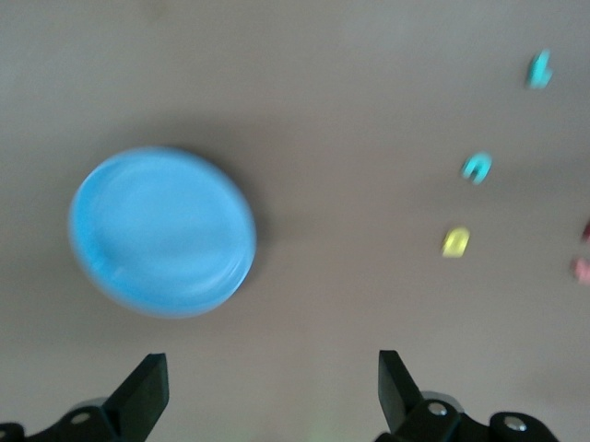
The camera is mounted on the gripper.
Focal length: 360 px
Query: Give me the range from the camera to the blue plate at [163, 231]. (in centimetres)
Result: Approximately 41.0 centimetres.
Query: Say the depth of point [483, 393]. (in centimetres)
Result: Approximately 52.5 centimetres.
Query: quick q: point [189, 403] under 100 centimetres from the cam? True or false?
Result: True.
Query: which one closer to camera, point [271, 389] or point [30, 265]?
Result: Point [30, 265].
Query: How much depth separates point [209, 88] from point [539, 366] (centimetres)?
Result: Approximately 15.0 centimetres.
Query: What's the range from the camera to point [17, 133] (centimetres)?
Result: Approximately 37.1 centimetres.
